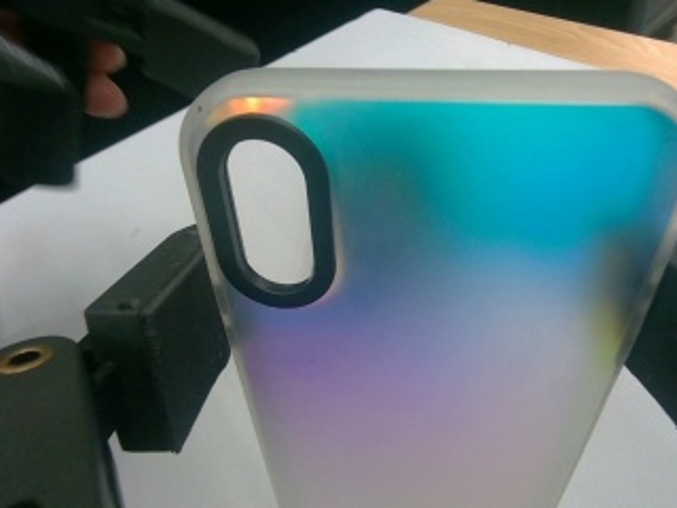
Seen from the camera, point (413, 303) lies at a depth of 6.8 centimeters.
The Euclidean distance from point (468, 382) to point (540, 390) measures 1.3 centimeters.
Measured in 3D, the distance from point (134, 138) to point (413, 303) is 46.8 centimeters.
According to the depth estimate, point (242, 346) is 7.8 centimeters from the camera.
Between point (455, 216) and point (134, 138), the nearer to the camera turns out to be point (455, 216).
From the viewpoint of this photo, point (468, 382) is 7.6 centimeters away.
